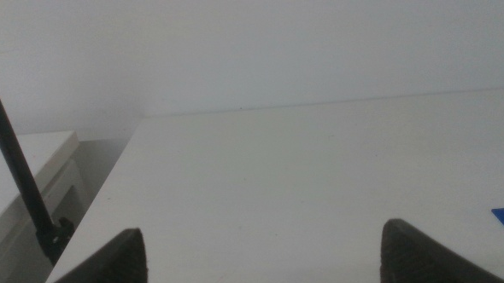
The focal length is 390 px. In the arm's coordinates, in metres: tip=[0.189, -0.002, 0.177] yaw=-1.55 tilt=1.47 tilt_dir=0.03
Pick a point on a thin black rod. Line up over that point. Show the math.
Thin black rod: at (15, 162)
Spot straight below the gripper: below the picture
Gap right in the picture ≈ -0.275 m
Gap up in the picture ≈ 0.287 m
Picture right, in the arm's axes = (cos(yaw), sin(yaw)) = (cos(-1.55), sin(-1.55)) = (0.021, -1.000)
Picture up, in the arm's axes = (-sin(yaw), cos(yaw)) = (1.000, 0.021)
Move = gap right · picture right + gap up · picture up = -0.275 · (0.021, -1.000) + 0.287 · (1.000, 0.021) = (0.281, 0.281) m
Goal = tip + move = (0.189, -0.002) + (0.281, 0.281) = (0.470, 0.279) m
Distance to move = √(0.281² + 0.281²) = 0.397 m
Lined up before moving (within 0.02 m)? 0.397 ≥ 0.02, so no
